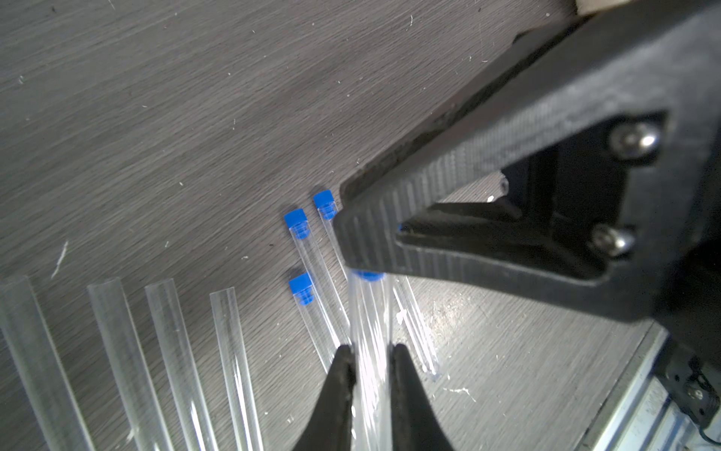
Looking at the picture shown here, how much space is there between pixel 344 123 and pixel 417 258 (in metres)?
0.187

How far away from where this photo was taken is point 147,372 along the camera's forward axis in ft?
0.546

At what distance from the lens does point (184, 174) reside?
0.626ft

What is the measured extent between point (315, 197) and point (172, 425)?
17.1 cm

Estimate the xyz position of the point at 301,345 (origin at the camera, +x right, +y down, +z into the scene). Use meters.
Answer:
(-0.047, 0.090, 0.191)

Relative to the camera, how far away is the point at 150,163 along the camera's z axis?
187 mm

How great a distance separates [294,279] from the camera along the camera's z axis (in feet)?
0.621

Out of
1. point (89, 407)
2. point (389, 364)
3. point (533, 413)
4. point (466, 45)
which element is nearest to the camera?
point (389, 364)

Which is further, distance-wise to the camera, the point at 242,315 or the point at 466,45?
the point at 466,45

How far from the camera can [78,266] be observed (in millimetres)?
167

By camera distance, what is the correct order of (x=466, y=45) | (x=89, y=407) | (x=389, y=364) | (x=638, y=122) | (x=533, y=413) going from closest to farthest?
1. (x=638, y=122)
2. (x=389, y=364)
3. (x=89, y=407)
4. (x=533, y=413)
5. (x=466, y=45)

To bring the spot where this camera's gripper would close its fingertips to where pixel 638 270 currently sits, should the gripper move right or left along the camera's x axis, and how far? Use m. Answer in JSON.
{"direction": "right", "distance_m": 0.063}

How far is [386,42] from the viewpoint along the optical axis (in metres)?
0.252

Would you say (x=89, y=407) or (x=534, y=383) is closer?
(x=89, y=407)

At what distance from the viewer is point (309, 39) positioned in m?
0.233

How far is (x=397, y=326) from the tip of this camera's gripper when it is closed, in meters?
0.122

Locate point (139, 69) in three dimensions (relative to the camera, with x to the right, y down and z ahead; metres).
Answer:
(-0.175, -0.109, 0.196)

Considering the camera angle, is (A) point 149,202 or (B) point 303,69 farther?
(B) point 303,69

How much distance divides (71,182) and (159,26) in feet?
0.431

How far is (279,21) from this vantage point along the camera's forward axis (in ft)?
0.751

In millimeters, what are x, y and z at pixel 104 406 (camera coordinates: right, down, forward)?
(-164, 111, 159)

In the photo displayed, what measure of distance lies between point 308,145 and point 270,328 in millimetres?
140

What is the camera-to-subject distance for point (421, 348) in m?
0.211

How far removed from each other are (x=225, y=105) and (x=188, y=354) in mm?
177

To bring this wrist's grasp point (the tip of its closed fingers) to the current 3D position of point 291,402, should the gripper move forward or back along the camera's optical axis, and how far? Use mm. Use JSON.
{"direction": "forward", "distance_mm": 88}

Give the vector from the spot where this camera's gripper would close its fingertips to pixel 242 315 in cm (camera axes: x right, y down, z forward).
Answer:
(-8.9, 1.5, 8.9)

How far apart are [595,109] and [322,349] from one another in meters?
0.197
